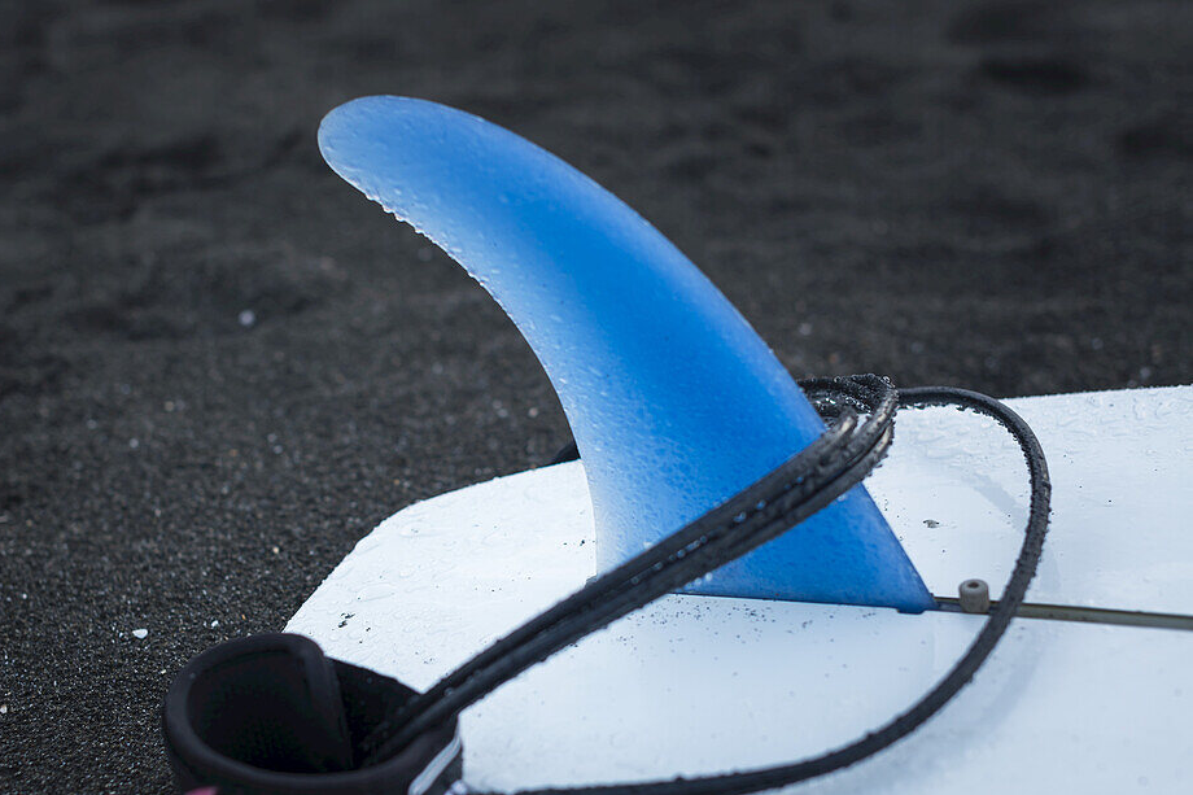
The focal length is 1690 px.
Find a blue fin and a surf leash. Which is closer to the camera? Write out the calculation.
Blue fin: at (621, 349), depth ≈ 57.5 cm
Surf leash: at (392, 745), depth ≈ 51.5 cm
Compare the depths: 51.5 < 57.5
Answer: surf leash
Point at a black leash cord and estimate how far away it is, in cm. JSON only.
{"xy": [699, 559], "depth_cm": 52.4}
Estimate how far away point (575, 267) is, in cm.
57.0
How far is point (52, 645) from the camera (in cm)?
72.9
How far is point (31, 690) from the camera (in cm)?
69.5
